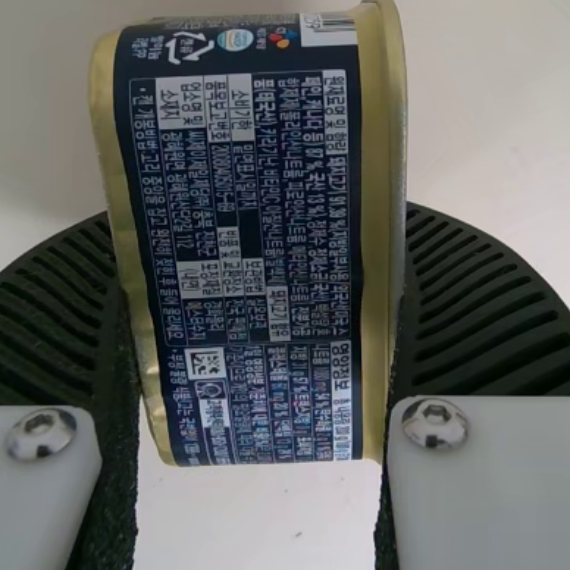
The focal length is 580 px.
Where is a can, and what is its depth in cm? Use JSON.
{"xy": [250, 130], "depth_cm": 8.7}
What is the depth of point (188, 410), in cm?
10.2
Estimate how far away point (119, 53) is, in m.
0.085
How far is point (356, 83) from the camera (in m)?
0.085
